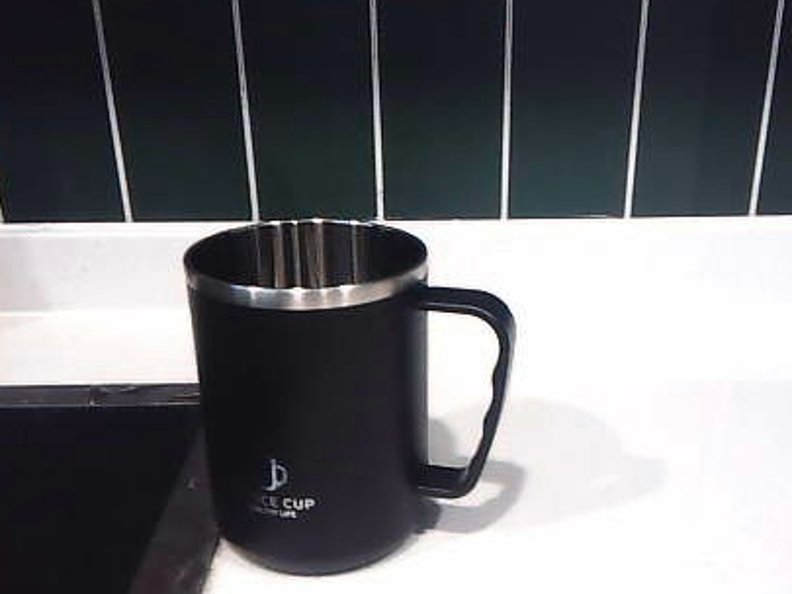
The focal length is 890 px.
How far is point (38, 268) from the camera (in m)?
0.545
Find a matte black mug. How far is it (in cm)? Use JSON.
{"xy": [315, 399], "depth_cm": 29.1}
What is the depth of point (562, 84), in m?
0.523
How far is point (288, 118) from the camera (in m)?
0.527
